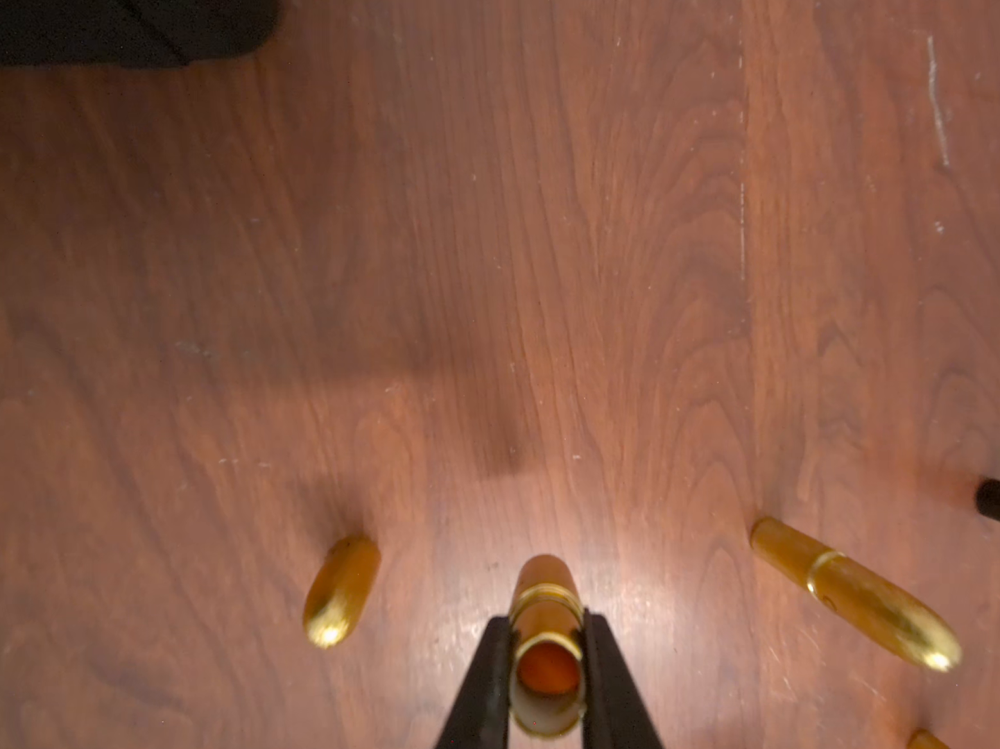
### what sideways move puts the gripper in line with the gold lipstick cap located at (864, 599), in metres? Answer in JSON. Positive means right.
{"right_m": 0.106}

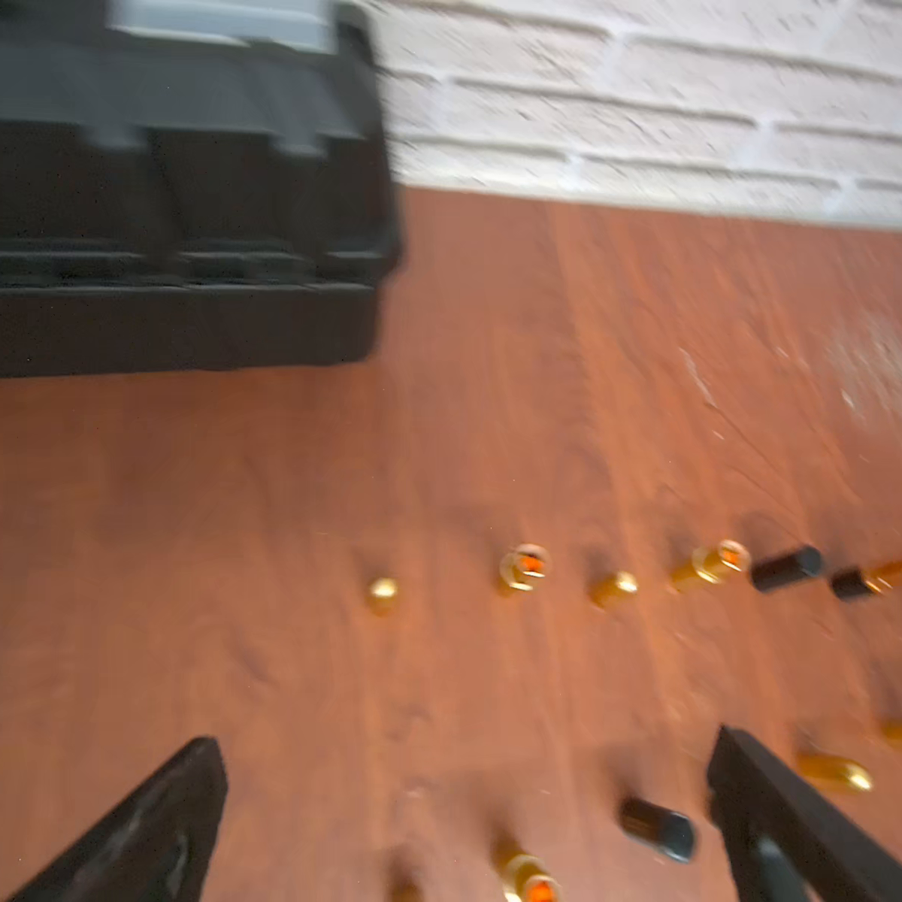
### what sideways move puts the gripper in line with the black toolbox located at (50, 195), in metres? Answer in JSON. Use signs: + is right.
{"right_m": -0.194}

